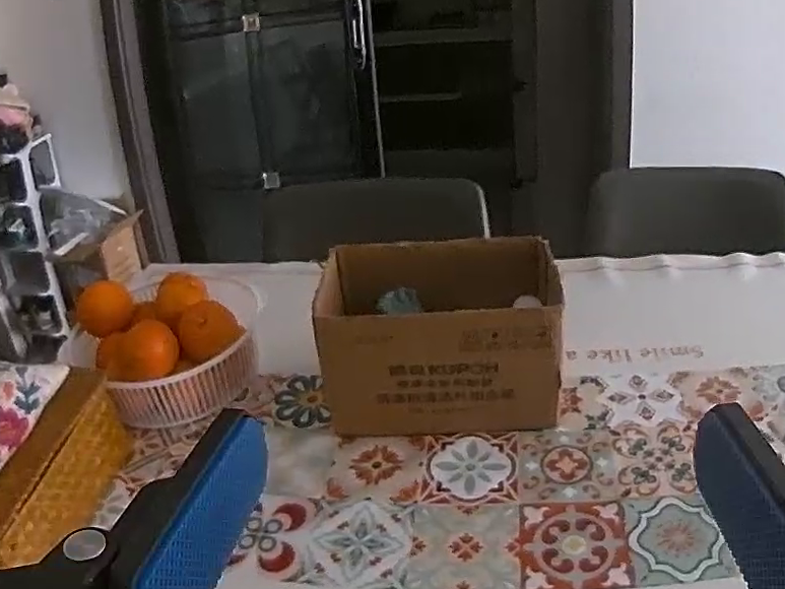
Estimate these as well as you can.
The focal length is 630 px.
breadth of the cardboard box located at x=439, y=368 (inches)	9
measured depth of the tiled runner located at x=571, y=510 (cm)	52
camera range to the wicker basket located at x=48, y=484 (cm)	43
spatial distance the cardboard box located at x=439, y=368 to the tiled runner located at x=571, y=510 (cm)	18
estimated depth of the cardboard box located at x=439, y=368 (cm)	58
